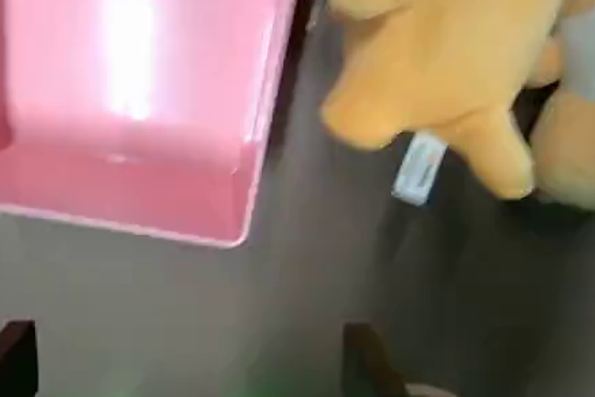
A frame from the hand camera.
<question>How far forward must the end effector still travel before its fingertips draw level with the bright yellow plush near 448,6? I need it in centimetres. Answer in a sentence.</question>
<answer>Counting only the direction the gripper points, the bright yellow plush near 448,6 is ahead of the jaw tips by 17.0 cm.</answer>
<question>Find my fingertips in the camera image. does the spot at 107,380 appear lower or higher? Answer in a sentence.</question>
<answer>In the camera image, the spot at 107,380 appears lower than the fingertips.</answer>
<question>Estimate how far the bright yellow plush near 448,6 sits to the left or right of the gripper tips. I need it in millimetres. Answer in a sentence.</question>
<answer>Measured sideways from the fingers, the position of the bright yellow plush near 448,6 is 139 mm to the right.</answer>
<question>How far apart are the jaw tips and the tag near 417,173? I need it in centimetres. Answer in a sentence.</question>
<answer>Right now, the tag near 417,173 is 23.4 cm from the gripper tips.</answer>
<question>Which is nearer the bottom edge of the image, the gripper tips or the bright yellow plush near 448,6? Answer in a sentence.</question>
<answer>The gripper tips are nearer the bottom of the image than the bright yellow plush near 448,6.</answer>
